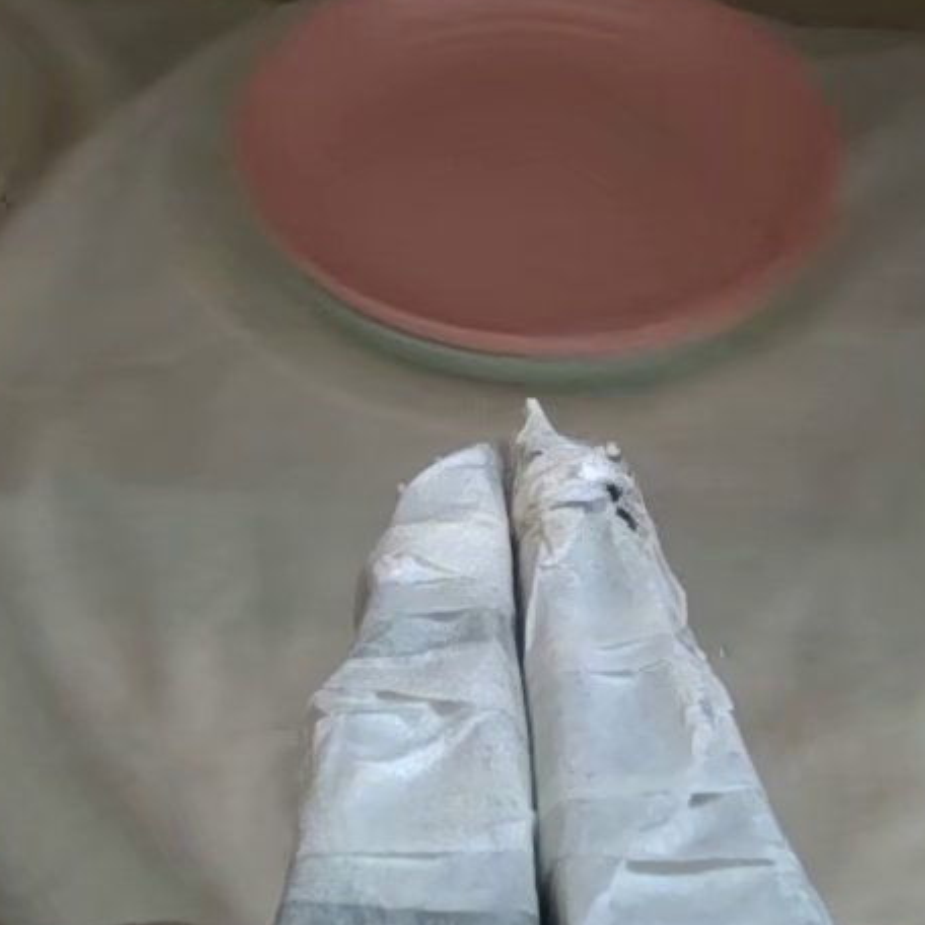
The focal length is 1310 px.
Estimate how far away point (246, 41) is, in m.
0.471
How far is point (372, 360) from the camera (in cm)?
38.7
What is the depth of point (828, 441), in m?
0.387
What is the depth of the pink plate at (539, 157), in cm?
41.1
